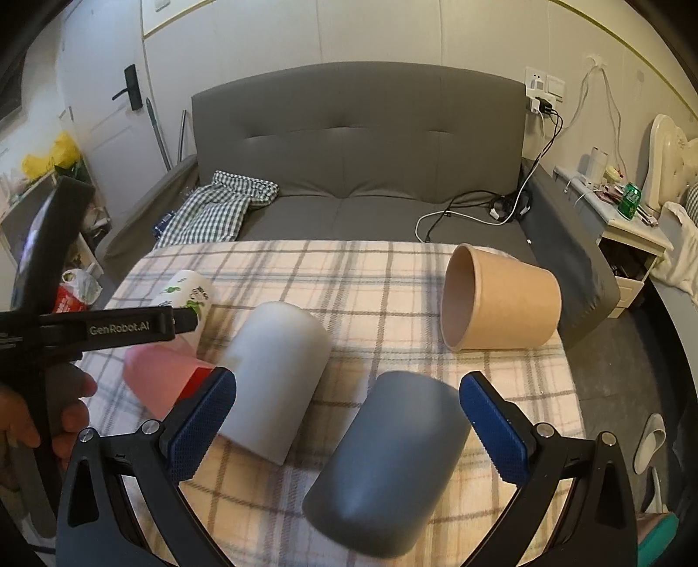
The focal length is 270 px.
In three-dimensional space, how far apart are point (520, 234) and the grey cup at (388, 470)? If it isn't there, say 'not visible'.
Answer:
approximately 31.1 inches
What's the range from the camera to point (505, 108)?
Answer:
approximately 21.7 inches
what's the real distance point (360, 496) to point (441, 128)
Answer:
approximately 32.9 inches
